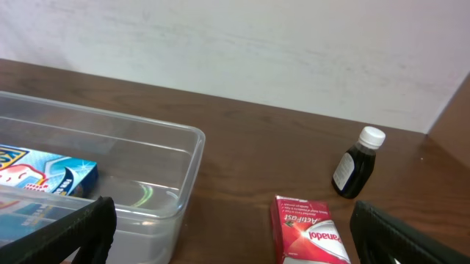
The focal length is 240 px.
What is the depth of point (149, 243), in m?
0.201
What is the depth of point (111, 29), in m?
0.536
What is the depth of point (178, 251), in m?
0.250
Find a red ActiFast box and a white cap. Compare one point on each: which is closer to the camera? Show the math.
Red ActiFast box: at (307, 239), depth: about 24.7 cm
White cap: at (372, 136), depth: about 32.6 cm
Compare the depths: 24.7 < 32.6
Closer: red ActiFast box
